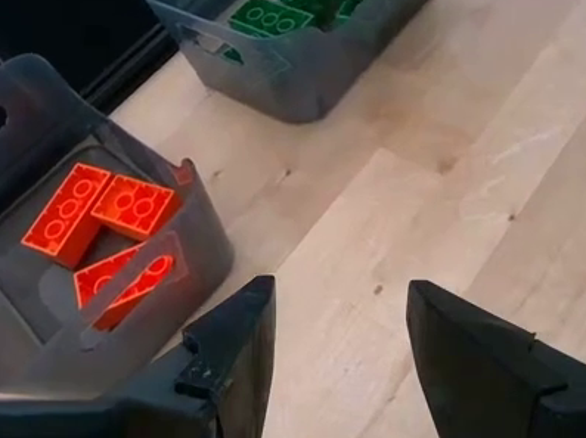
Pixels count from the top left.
Centering the claw on the small green block at <264, 18> means moving it 3.4 cm to the left and 7.9 cm up.
Seen from the wrist camera, the orange block at <64, 229> is offset from the fingertips by 15.4 cm to the left.
The gripper's remaining advance to be level with the small green block at <264, 18> is 28.8 cm.
